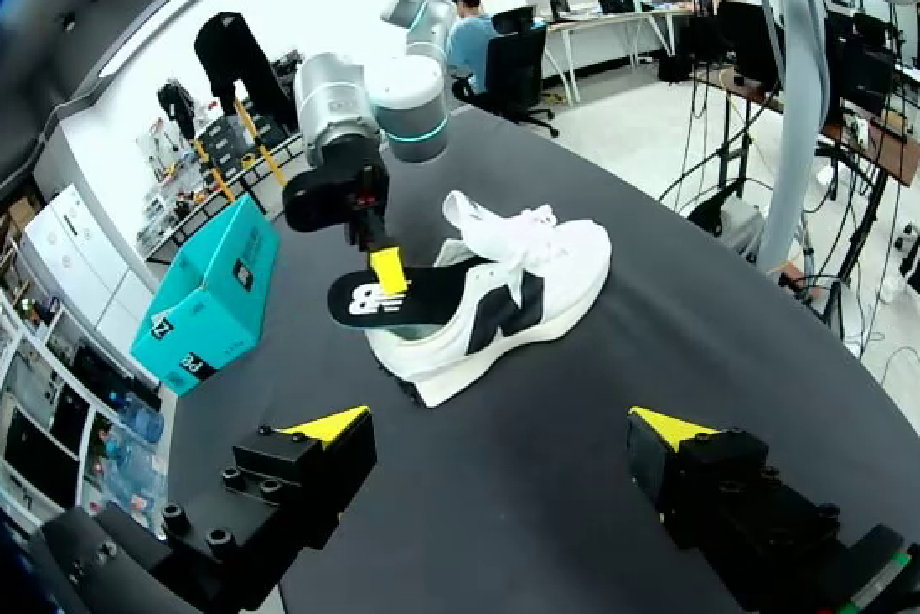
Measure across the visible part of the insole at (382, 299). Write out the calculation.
True span: about 12.6 cm
Opposite edges: (329, 306), (463, 290)
Span in the image = sqrt((463 - 329)^2 + (306 - 290)^2) = 135 px
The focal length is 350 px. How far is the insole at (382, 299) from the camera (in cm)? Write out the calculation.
Distance = focal length * true span / span in the image = 350 * 12.6 / 135 = 32.7 cm
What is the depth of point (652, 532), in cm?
21.3
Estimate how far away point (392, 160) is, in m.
0.915
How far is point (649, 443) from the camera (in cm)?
8.6
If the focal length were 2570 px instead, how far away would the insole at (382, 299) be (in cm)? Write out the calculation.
Distance = focal length * true span / span in the image = 2570 * 12.6 / 135 = 239.9 cm
